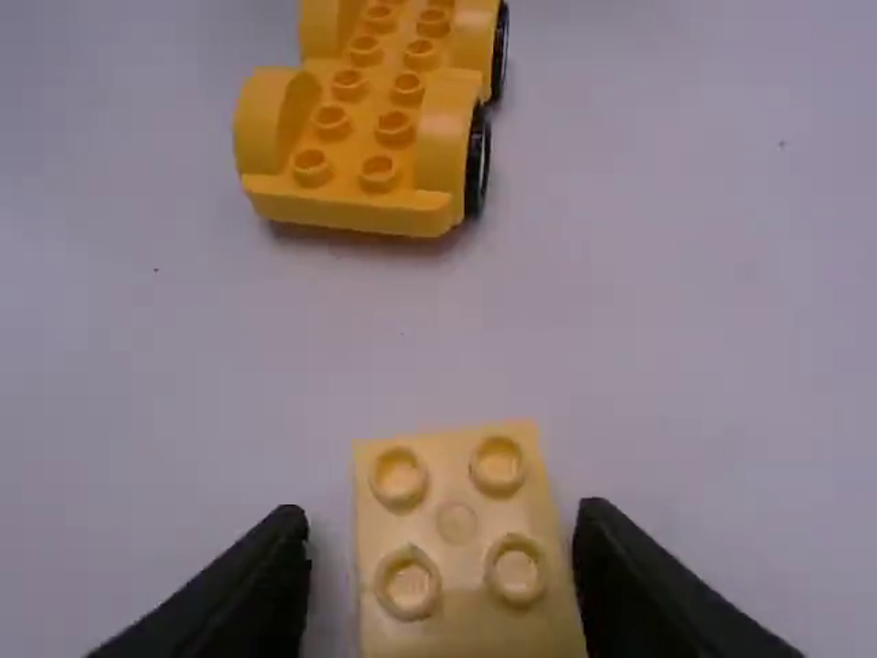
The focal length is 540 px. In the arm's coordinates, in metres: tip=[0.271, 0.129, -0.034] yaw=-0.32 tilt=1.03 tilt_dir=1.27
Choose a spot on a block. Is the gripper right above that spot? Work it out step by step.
Block: pixel (459, 550)
Going straight down, the gripper lands at: (444, 532)
Error right in the picture ≈ 0.003 m
Error up in the picture ≈ -0.004 m
Picture right, in the arm's axes = (cos(yaw), sin(yaw)) = (cos(-0.32), sin(-0.32)) = (0.949, -0.315)
Picture up, in the arm's axes = (-sin(yaw), cos(yaw)) = (0.315, 0.949)
Move = error right × picture right + error up × picture up = 0.003 × (0.949, -0.315) + (-0.004) × (0.315, 0.949) = (0.002, -0.005) m
Goal = tip + move = (0.271, 0.129) + (0.002, -0.005) = (0.273, 0.124) m
Distance to move = √(0.002² + (-0.005)²) = 0.005 m
Lined up (within 0.02 m)? 0.005 < 0.02, so yes
